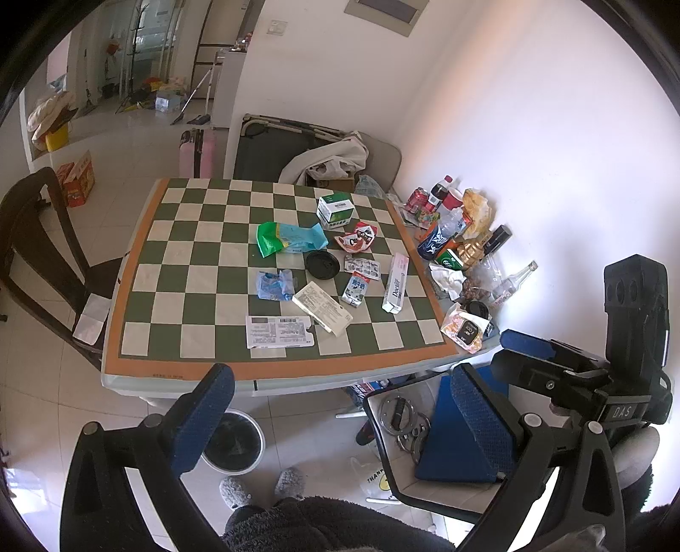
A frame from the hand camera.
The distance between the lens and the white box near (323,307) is 65.9 centimetres.
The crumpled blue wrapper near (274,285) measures 9.6 centimetres across.
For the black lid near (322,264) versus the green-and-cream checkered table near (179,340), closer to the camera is the green-and-cream checkered table.
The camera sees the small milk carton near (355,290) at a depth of 72.8 centimetres.
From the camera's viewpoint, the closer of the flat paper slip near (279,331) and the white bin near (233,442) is the flat paper slip.
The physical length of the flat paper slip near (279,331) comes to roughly 14.4 centimetres.
